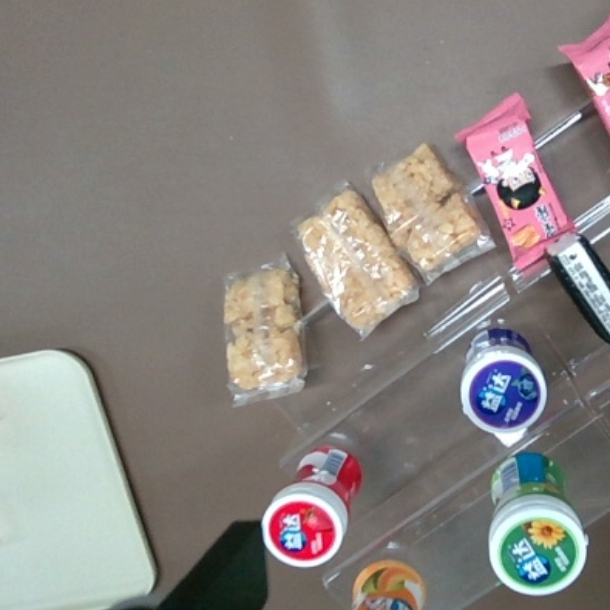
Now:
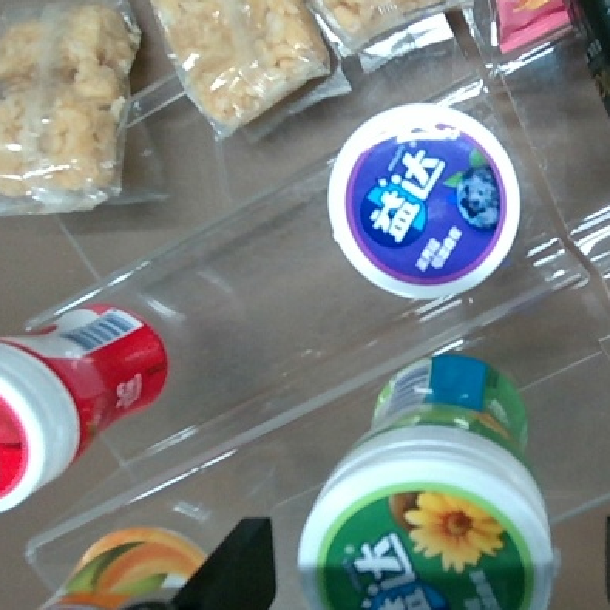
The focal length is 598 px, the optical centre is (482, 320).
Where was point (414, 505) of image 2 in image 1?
[530, 526]
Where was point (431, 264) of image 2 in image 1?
[511, 419]
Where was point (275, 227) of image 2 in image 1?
[391, 373]
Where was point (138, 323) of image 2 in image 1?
[345, 454]
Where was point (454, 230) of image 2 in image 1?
[519, 403]
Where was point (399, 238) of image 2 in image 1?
[495, 410]
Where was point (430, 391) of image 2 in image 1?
[520, 477]
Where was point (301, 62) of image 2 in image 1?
[405, 293]
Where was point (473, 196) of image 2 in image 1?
[525, 387]
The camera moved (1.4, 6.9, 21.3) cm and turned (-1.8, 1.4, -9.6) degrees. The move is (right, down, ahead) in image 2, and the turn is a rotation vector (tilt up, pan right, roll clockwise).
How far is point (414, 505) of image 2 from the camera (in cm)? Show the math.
Match in image 1: (530, 526)
Lens distortion: small
Without the rotation = (530, 526) rotated by (1.8, -1.4, 9.6) degrees = (482, 509)
Shift in x = 482 − 414 = 68 px
Pixels from centre = 482 − 482 = 0 px
Depth = (focal length × move right − pixels from centre × move ahead) ÷ shift = (598 × 1.4 − 0 × 21.3) ÷ 68 = (837.2 − 0) ÷ 68 = 837.2 ÷ 68 = 12.3 cm
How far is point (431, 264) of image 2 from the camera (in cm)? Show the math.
Match in image 1: (511, 419)
Lens distortion: small
Without the rotation = (511, 419) rotated by (1.8, -1.4, 9.6) degrees = (481, 402)
Shift in y = 402 − 264 = 138 px
Pixels from centre = 402 − 320 = 82 px
Depth = (focal length × move down − pixels from centre × move ahead) ÷ shift = (598 × 6.9 − 82 × 21.3) ÷ 138 = (4126.2 − 1746.6) ÷ 138 = 2379.6 ÷ 138 = 17.2 cm
